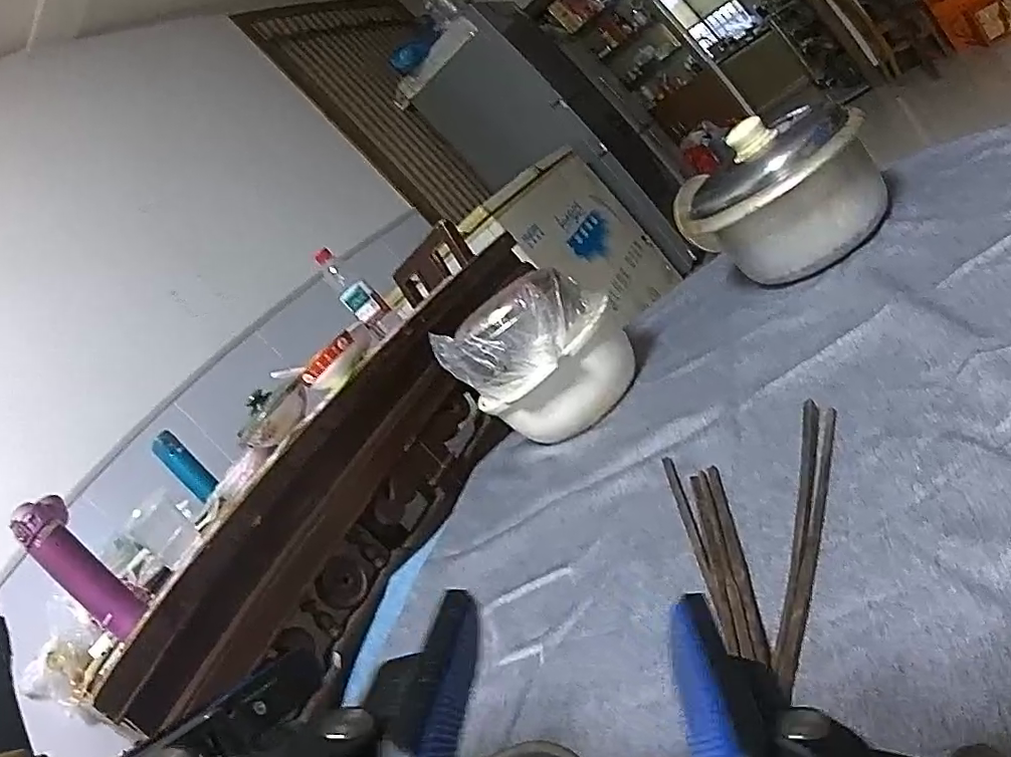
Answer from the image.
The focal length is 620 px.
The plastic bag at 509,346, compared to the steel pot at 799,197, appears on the left side in the image.
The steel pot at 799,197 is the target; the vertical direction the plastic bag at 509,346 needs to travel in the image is up.
